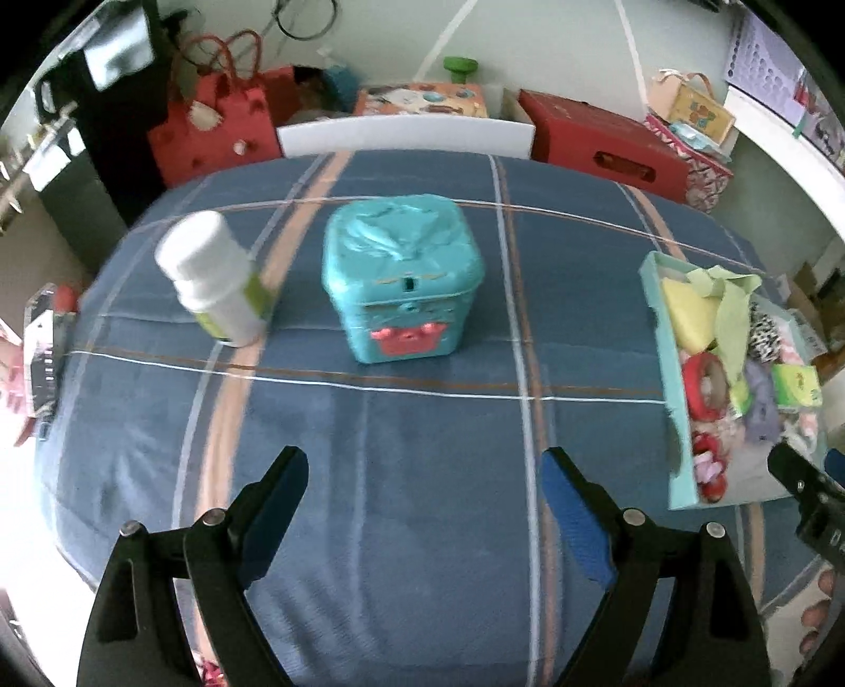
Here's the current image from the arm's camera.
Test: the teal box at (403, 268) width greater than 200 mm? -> no
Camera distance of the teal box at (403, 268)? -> 15.2 cm
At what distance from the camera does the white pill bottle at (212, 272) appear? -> 16.6 cm
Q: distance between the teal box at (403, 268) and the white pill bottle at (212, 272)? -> 12.2 cm
